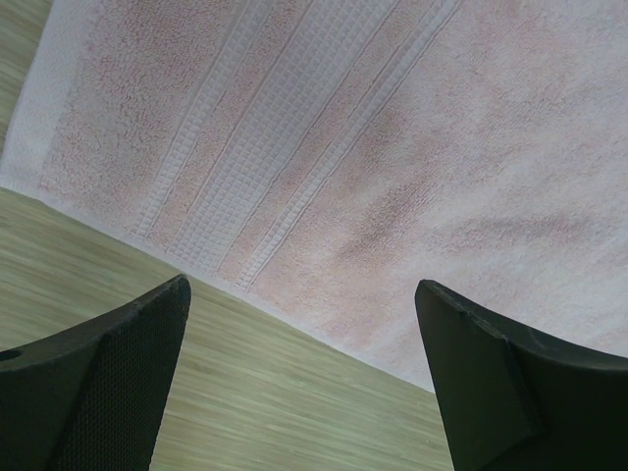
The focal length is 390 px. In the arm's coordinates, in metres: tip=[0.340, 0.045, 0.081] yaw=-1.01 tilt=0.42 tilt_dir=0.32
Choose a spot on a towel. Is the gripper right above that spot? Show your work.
Towel: at (317, 156)
Going straight down, the gripper lands at: (293, 214)
Offset right in the image: about 0.012 m
Offset up in the image: about 0.033 m
Image right, in the arm's axes = (cos(yaw), sin(yaw)) = (cos(-1.01), sin(-1.01)) = (0.532, -0.847)
Image up, in the arm's axes = (-sin(yaw), cos(yaw)) = (0.847, 0.532)
Move = offset right * image right + offset up * image up = 0.012 * (0.532, -0.847) + 0.033 * (0.847, 0.532) = (0.034, 0.007) m
Target = tip + move = (0.340, 0.045) + (0.034, 0.007) = (0.374, 0.052) m
Length of the move = sqrt(0.034^2 + 0.007^2) = 0.035 m
Lined up (within 0.02 m)? 0.035 >= 0.02, so no
